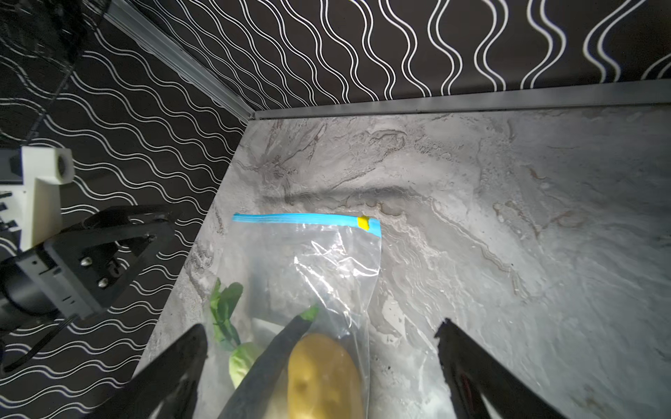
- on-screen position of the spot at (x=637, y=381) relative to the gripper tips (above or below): below
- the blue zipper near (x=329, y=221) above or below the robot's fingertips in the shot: above
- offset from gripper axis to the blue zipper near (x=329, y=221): 0.3 in right, 1.7 in down
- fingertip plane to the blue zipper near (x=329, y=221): 6.1 in
